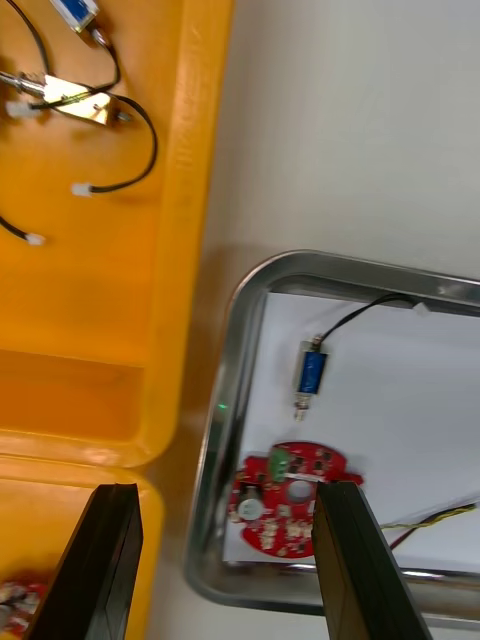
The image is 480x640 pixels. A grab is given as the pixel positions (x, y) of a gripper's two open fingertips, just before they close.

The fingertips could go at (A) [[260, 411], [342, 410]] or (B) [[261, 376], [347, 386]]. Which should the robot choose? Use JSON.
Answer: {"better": "B", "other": "slips"}

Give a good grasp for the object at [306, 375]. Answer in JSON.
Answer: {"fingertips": [[276, 376], [333, 382]]}

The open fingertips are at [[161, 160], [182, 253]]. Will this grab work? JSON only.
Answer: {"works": false, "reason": "blocked"}

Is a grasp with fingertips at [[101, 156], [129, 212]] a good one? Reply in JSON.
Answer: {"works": true}

